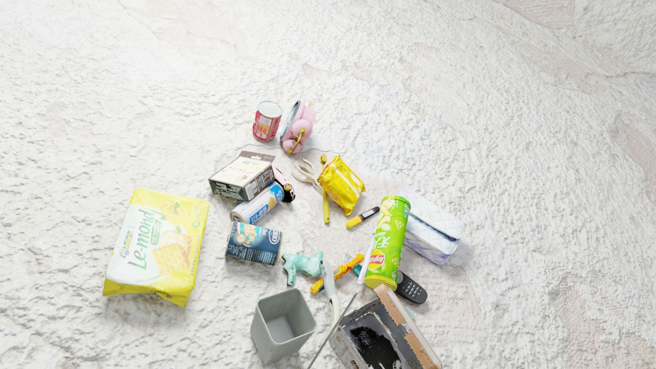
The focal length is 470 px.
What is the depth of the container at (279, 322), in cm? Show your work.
Edge pixels: (251, 338), (310, 311)
True size ≈ 12.0 cm
Apparent size = √((310 − 251)² + (338 − 311)²) = 65 px
Depth = focal length × true size ÷ apparent size = 470 × 12.0 ÷ 65 = 86.8 cm
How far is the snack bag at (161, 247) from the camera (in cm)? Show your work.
Edge pixels: (164, 192), (145, 293)
True size ≈ 20.2 cm
Apparent size = √((164 − 145)² + (293 − 192)²) = 103 px
Depth = focal length × true size ÷ apparent size = 470 × 20.2 ÷ 103 = 92.2 cm
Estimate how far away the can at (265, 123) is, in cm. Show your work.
Edge pixels: (272, 101), (261, 141)
True size ≈ 10.8 cm
Apparent size = √((272 − 261)² + (141 − 101)²) = 41 px
Depth = focal length × true size ÷ apparent size = 470 × 10.8 ÷ 41 = 123.8 cm
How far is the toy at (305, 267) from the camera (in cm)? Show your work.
Edge pixels: (282, 267), (321, 267)
True size ≈ 8.3 cm
Apparent size = 321 − 282 = 39 px
Depth = focal length × true size ÷ apparent size = 470 × 8.3 ÷ 39 = 100.0 cm
